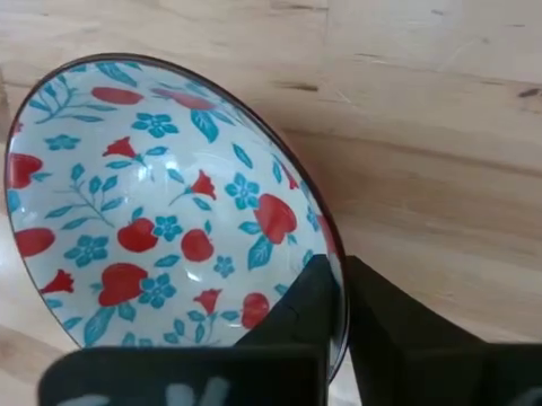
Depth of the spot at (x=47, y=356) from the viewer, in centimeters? About 25.4 centimeters from the camera.
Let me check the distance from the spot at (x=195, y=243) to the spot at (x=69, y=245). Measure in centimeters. 4.7 centimeters
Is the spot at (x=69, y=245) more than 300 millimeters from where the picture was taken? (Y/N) N.
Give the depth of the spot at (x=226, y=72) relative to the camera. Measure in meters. The camera is 0.146 meters from the spot at (x=226, y=72).
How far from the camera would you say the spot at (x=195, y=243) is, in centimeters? 15.5 centimeters or so.
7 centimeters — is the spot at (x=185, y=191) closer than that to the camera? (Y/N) N.
